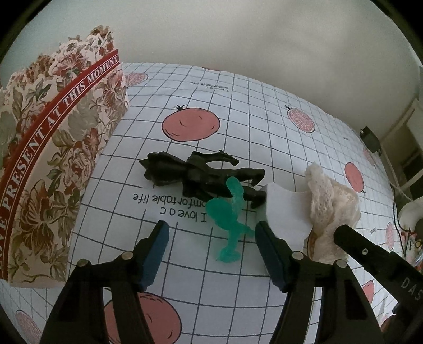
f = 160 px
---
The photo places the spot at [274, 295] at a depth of 4.3 inches.
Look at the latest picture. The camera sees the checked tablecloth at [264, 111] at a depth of 9.1 inches.
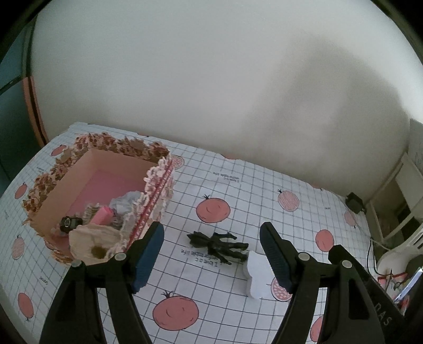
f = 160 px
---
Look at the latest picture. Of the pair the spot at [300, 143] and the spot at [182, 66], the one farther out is the spot at [300, 143].
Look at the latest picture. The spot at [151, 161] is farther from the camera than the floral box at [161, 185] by 1.7 inches.
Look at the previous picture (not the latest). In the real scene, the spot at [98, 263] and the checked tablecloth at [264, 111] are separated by 11.2 inches, point to point.
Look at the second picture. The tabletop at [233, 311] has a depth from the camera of 7.8 inches.
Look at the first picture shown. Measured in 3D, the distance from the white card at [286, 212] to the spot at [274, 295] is 3.0 inches.
